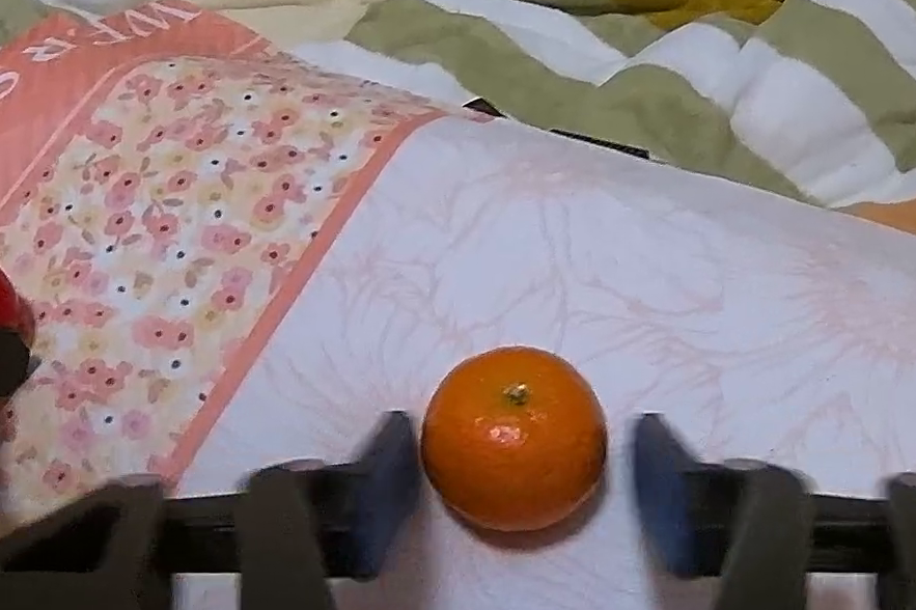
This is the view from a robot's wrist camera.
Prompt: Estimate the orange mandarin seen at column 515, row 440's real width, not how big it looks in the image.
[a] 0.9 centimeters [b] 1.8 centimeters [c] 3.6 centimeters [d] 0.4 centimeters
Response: [c]

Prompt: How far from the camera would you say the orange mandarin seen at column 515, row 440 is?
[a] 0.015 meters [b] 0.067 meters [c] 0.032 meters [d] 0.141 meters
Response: [d]

